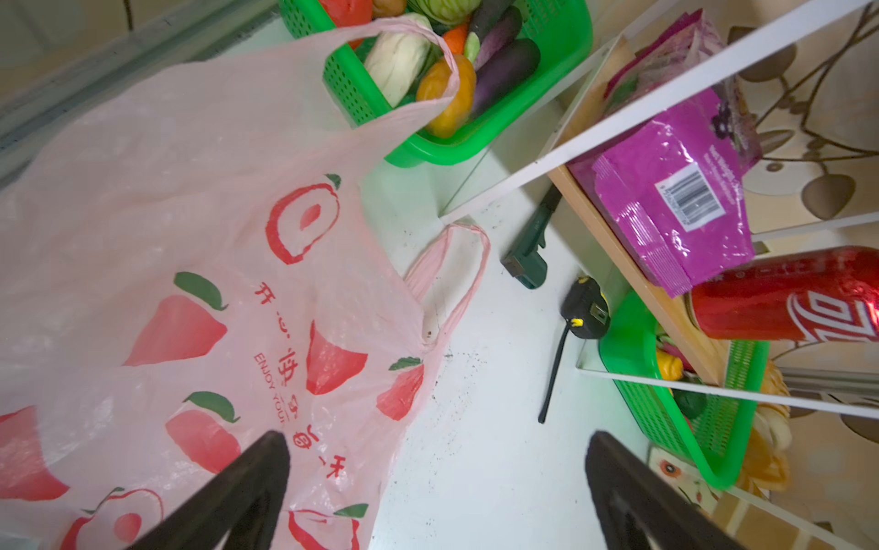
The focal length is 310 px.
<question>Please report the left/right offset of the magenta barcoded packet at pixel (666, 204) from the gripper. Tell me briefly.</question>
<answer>Should be 0.158 metres right.</answer>
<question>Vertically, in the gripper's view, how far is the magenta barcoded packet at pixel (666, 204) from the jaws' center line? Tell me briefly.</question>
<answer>The magenta barcoded packet at pixel (666, 204) is 0.034 metres up.</answer>
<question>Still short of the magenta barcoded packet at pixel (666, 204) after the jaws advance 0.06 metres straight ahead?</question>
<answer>Yes</answer>
